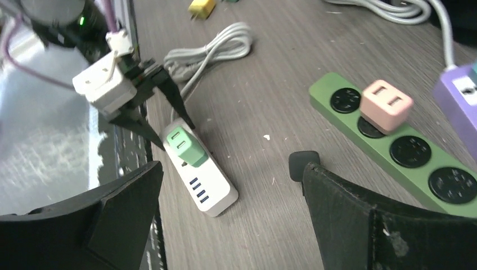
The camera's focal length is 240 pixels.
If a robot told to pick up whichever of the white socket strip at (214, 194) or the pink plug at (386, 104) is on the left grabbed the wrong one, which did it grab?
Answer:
The pink plug
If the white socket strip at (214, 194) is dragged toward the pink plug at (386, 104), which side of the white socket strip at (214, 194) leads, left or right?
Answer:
Right
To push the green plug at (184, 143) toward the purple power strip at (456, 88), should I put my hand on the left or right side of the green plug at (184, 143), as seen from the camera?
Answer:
Left
